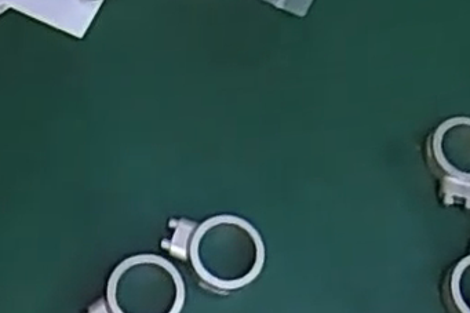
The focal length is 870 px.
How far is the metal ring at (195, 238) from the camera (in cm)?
29.7
